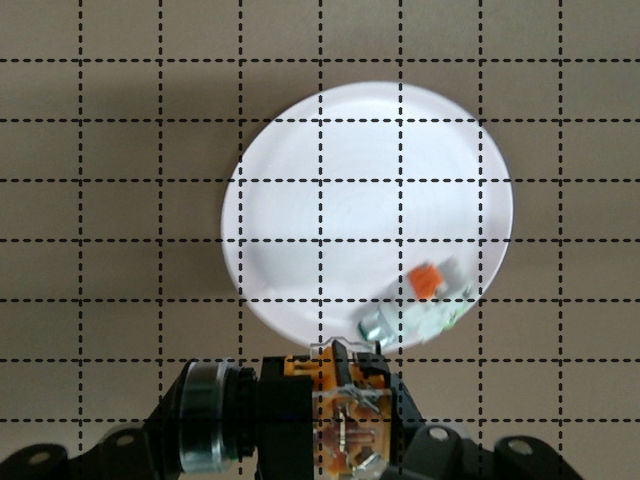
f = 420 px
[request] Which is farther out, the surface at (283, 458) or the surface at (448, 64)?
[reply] The surface at (448, 64).
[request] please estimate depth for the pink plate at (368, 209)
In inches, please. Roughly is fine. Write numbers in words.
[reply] Eleven inches.
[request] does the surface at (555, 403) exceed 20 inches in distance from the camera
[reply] No.
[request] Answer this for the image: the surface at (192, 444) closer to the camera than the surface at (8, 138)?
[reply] Yes.
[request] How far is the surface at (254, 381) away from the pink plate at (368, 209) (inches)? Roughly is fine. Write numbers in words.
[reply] Six inches.
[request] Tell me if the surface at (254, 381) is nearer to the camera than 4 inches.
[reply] No.
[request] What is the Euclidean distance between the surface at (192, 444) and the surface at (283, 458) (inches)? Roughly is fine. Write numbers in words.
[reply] One inch.
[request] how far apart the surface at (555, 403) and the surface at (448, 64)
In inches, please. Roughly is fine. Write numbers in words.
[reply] Twelve inches.
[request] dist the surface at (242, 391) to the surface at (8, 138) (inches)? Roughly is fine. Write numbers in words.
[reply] Nine inches.
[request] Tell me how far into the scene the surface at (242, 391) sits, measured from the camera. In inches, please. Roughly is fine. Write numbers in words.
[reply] Five inches.
